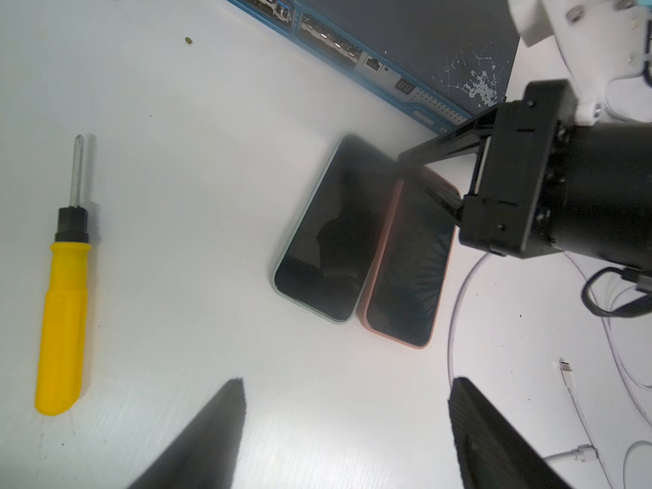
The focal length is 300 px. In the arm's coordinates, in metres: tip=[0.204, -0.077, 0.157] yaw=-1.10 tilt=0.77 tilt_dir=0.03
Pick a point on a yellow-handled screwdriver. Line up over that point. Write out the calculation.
Yellow-handled screwdriver: at (63, 330)
Where the gripper would land: (272, 330)
Offset right in the picture ≈ -0.124 m
Offset up in the picture ≈ 0.008 m
Picture right, in the arm's axes = (cos(yaw), sin(yaw)) = (cos(-1.10), sin(-1.10)) = (0.454, -0.891)
Picture up, in the arm's axes = (-sin(yaw), cos(yaw)) = (0.891, 0.454)
Move = offset right × picture right + offset up × picture up = -0.124 × (0.454, -0.891) + 0.008 × (0.891, 0.454) = (-0.049, 0.114) m
Goal = tip + move = (0.204, -0.077) + (-0.049, 0.114) = (0.155, 0.037) m
Length of the move = √((-0.049)² + 0.114²) = 0.124 m
Lined up to begin with (within 0.02 m)? 0.124 ≥ 0.02, so no
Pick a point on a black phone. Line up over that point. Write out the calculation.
Black phone: at (324, 263)
Where the gripper would land: (272, 330)
Offset right in the picture ≈ 0.038 m
Offset up in the picture ≈ 0.048 m
Picture right, in the arm's axes = (cos(yaw), sin(yaw)) = (cos(-1.10), sin(-1.10)) = (0.454, -0.891)
Picture up, in the arm's axes = (-sin(yaw), cos(yaw)) = (0.891, 0.454)
Move = offset right × picture right + offset up × picture up = 0.038 × (0.454, -0.891) + 0.048 × (0.891, 0.454) = (0.060, -0.012) m
Goal = tip + move = (0.204, -0.077) + (0.060, -0.012) = (0.264, -0.089) m
Length of the move = √(0.060² + (-0.012)²) = 0.061 m
Lined up to begin with (within 0.02 m)? 0.061 ≥ 0.02, so no
